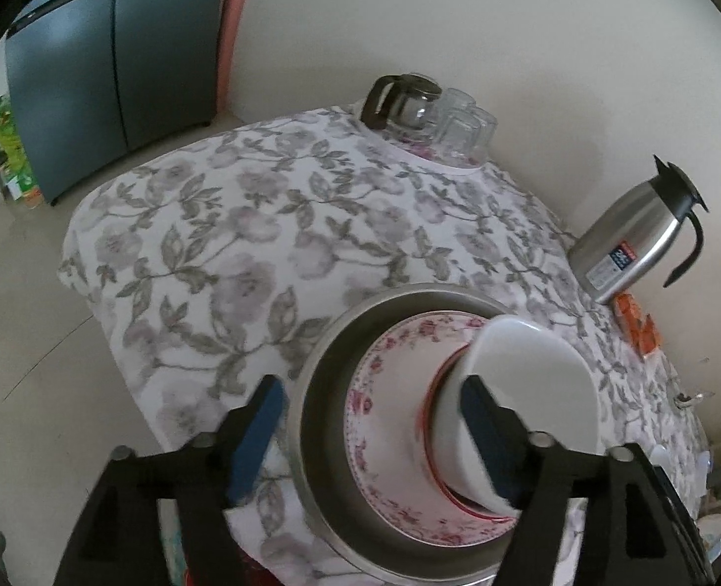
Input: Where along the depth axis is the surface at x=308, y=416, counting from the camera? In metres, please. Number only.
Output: 0.173
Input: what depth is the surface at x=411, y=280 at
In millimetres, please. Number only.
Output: 320
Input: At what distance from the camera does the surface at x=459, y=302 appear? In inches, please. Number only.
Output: 9.6
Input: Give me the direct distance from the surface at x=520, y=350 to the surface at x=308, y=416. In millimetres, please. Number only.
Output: 136
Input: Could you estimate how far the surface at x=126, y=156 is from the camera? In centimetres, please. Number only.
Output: 88.8
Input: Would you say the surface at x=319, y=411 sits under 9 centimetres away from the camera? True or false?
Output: false
